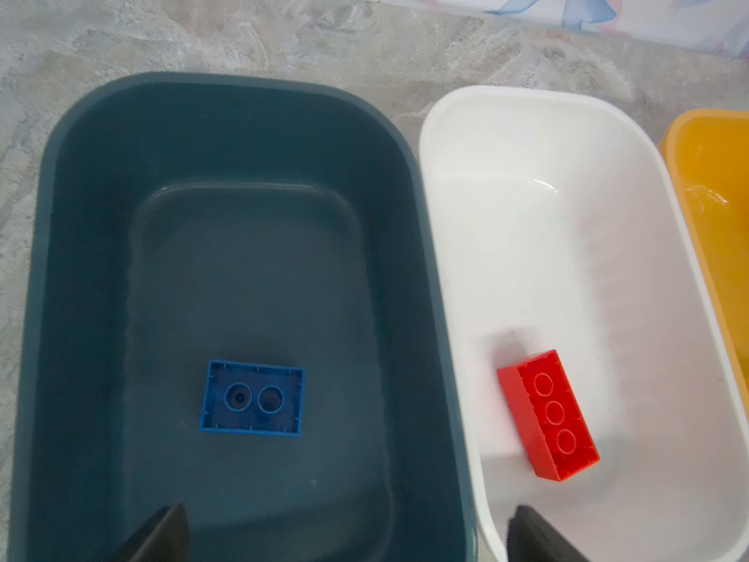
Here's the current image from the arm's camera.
Would a left-to-right scan of this photo reach the upturned blue brick at (253, 398) before the upturned red brick at (548, 414)? Format: JSON
Answer: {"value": "yes"}
If the goal is to get the upturned red brick at (548, 414) farther from the photo's vertical midline, should I tap its right or left side? Format: JSON
Answer: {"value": "left"}
